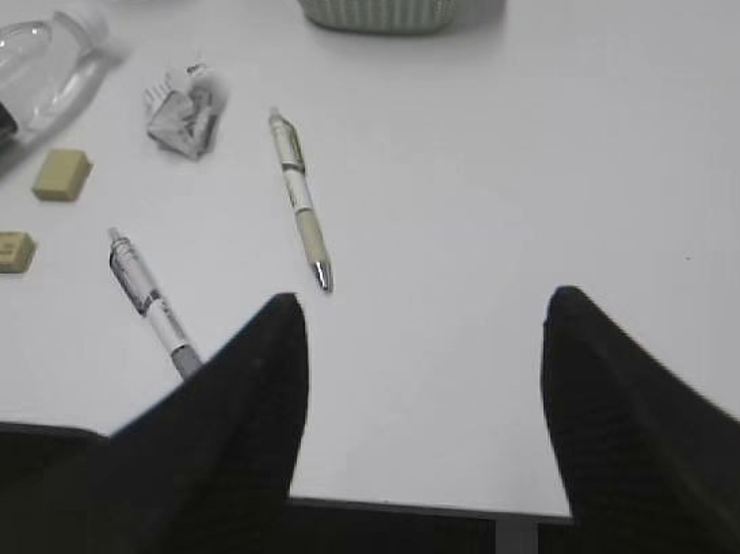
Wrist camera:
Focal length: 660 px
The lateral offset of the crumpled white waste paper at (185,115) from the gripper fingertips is fifteen centimetres left.
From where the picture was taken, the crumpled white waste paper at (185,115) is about forty-two centimetres away.
